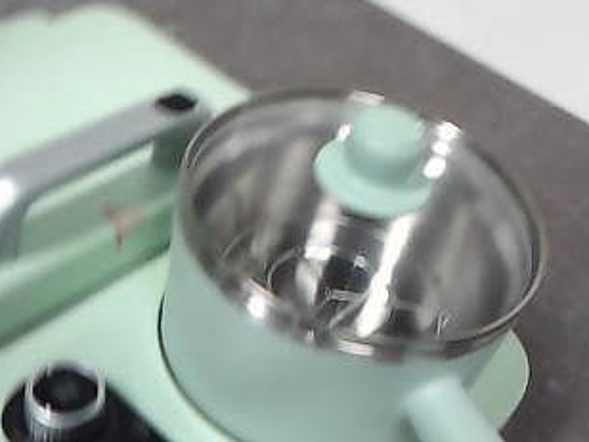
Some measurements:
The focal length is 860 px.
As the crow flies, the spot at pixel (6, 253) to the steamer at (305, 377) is 6 inches.
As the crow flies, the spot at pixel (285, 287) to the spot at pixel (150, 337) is 3 inches.
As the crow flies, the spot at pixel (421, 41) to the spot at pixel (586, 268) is 11 inches.
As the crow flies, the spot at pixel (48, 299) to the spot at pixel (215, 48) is 14 inches.
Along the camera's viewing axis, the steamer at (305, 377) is 13 inches out.
